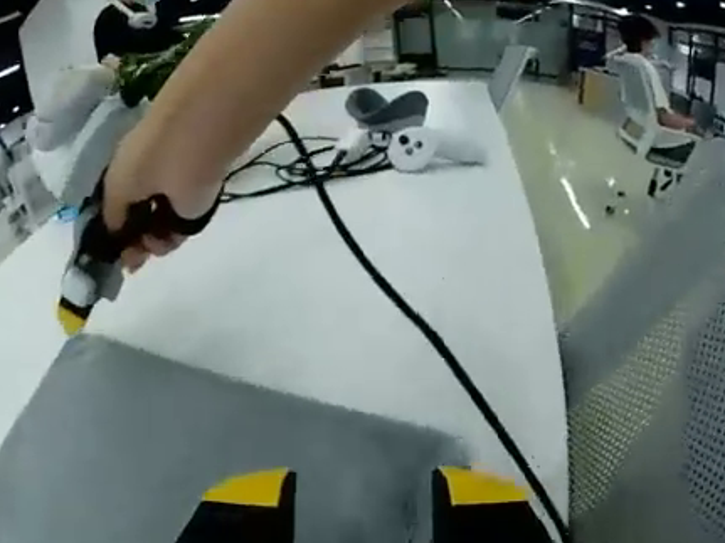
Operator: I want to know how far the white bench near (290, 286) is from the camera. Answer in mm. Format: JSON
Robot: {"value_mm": 301}
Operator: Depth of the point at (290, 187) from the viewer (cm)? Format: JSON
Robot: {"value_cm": 49.1}
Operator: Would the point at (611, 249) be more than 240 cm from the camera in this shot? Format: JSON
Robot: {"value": false}
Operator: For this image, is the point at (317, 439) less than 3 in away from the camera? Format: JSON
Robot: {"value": false}
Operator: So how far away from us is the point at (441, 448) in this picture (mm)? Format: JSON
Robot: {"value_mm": 169}
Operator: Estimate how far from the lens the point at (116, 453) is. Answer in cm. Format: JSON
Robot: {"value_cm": 17.7}
